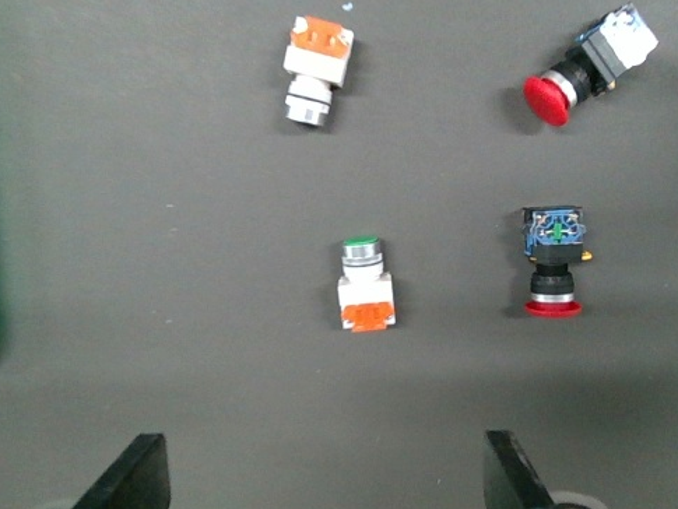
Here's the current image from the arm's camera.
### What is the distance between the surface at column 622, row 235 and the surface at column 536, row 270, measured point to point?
71 mm

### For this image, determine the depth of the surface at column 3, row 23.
371 mm

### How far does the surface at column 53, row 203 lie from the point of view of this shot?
394 mm

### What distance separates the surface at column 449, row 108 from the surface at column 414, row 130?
28 mm

